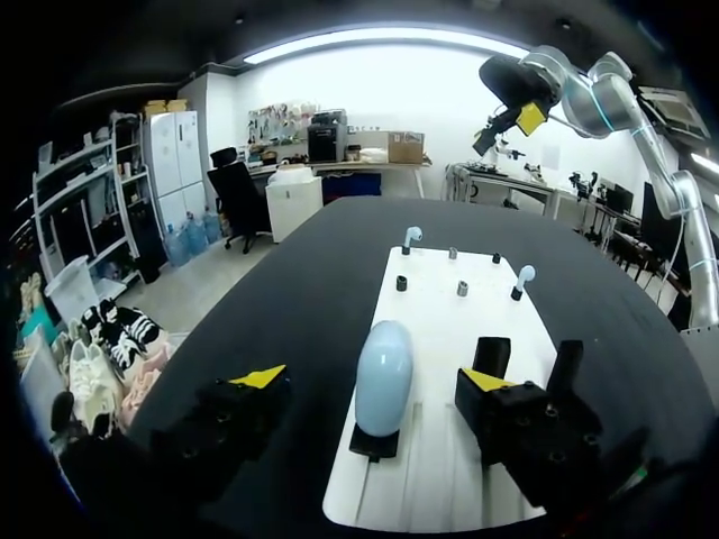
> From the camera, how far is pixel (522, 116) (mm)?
Around 169 mm.
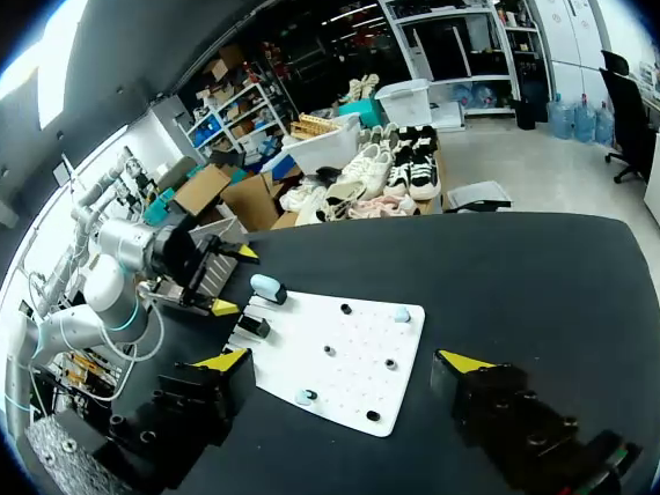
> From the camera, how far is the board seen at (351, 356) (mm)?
Around 264 mm.
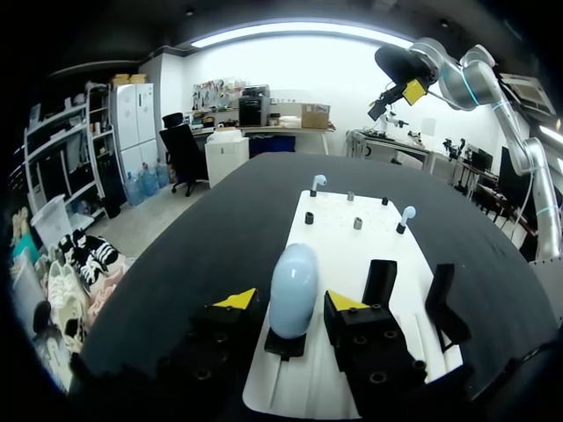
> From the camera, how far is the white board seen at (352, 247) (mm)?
Around 189 mm.
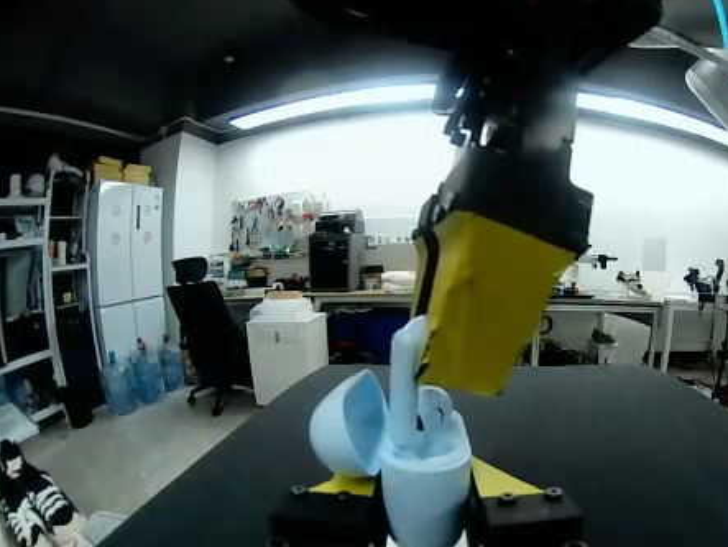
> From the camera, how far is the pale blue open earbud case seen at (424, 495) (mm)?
Around 70 mm.
